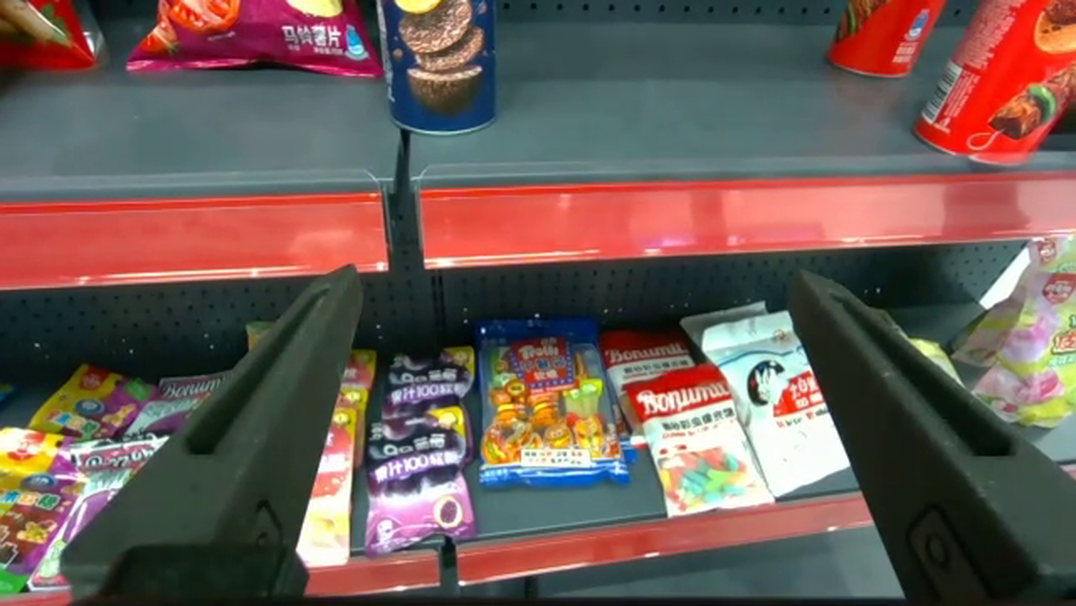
Prompt: From the camera, how far is the candy packets at pixel column 538, row 404?
Response: 64.6 cm.

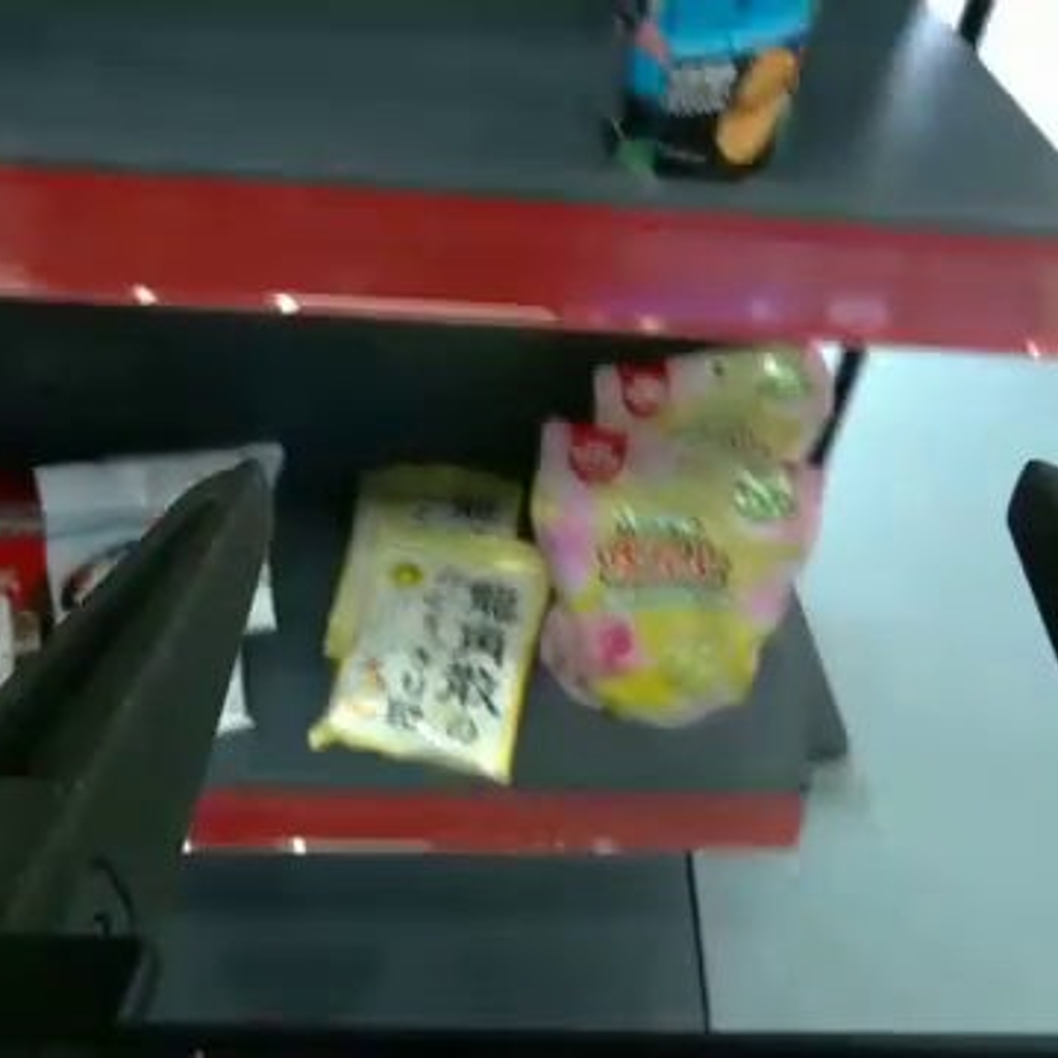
Prompt: From the camera, how far is the pink-and-green bag at pixel column 668, row 548?
Response: 59.1 cm.

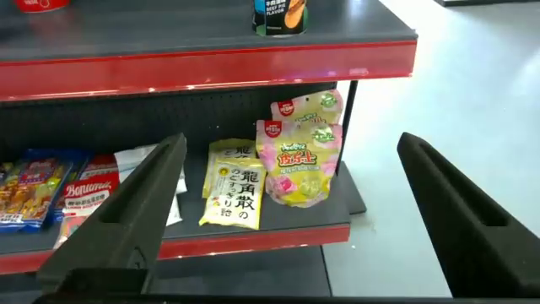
Prompt: From the camera, how far is the black-and-green can at pixel column 280, row 15?
Response: 28.7 cm.

